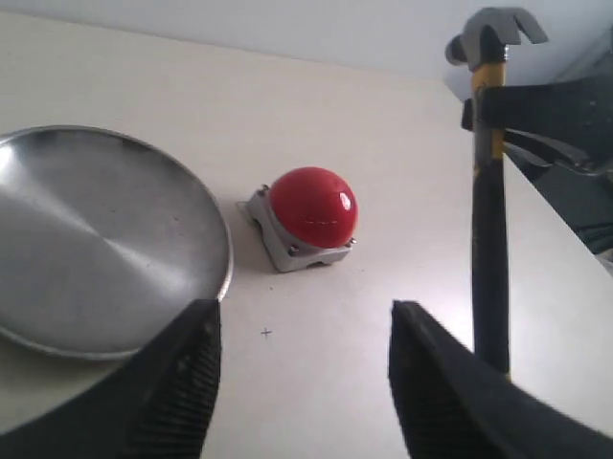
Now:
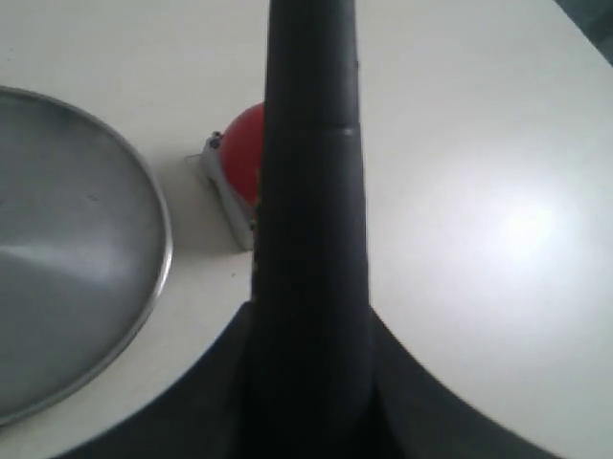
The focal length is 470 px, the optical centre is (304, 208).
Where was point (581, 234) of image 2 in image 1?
[524, 307]
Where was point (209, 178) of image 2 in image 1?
[254, 218]
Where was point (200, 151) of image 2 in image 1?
[247, 199]
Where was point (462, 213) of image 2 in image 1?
[434, 275]
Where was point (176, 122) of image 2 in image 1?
[229, 178]
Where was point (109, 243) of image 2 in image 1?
[187, 250]
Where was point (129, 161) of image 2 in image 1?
[203, 196]
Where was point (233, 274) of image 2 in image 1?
[271, 288]
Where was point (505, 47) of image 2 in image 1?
[459, 164]
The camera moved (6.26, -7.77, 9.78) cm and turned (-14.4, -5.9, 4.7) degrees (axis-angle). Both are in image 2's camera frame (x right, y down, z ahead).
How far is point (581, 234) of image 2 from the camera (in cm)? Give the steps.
Match in image 1: (524, 307)
Lens distortion: small
Without the rotation = (524, 307) rotated by (14.4, 5.9, -4.7) degrees = (585, 169)
Shift in y = 169 - 234 = -65 px
Pixels from centre = 169 - 208 = -39 px
Depth = (focal length * move down - pixels from centre * move ahead) / shift = (470 * (-7.77) - (-39) * 9.78) / (-65) = (-3651.9 - (-381.42)) / (-65) = -3270.48 / (-65) = 50.3 cm
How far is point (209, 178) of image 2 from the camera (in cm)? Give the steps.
Match in image 1: (254, 218)
Lens distortion: small
Without the rotation = (254, 218) rotated by (14.4, 5.9, -4.7) degrees = (298, 100)
Shift in x = 298 - 209 = 89 px
Pixels from centre = 298 - 304 = -6 px
Depth = (focal length * move right - pixels from centre * move ahead) / shift = (470 * 6.26 - (-6) * 9.78) / 89 = (2942.2 - (-58.68)) / 89 = 3000.88 / 89 = 33.7 cm
